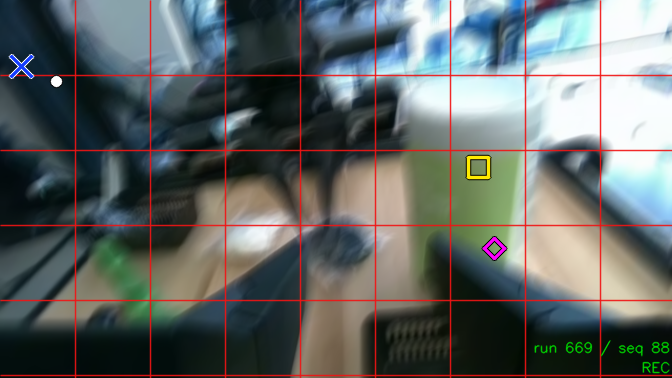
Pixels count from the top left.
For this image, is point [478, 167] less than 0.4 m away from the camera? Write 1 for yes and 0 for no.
1
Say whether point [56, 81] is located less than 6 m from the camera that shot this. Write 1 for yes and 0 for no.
1
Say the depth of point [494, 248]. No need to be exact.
Looks like 0.28 m.
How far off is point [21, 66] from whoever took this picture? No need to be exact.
Roughly 2.12 m from the viewpoint.
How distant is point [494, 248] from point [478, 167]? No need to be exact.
approx 0.08 m
